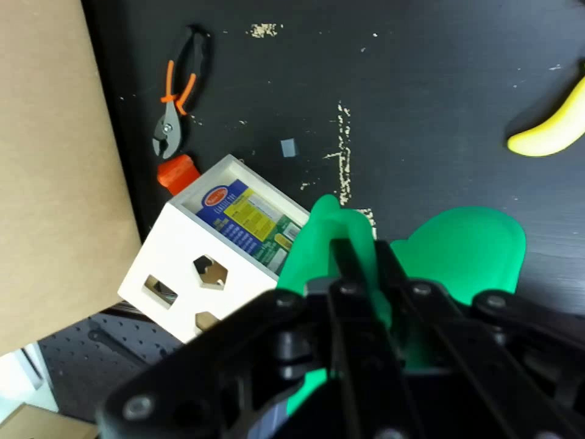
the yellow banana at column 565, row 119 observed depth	16 inches
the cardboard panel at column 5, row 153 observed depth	17 inches
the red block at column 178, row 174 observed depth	21 inches
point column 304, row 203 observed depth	21 inches
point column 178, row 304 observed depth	19 inches
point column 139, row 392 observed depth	3 inches
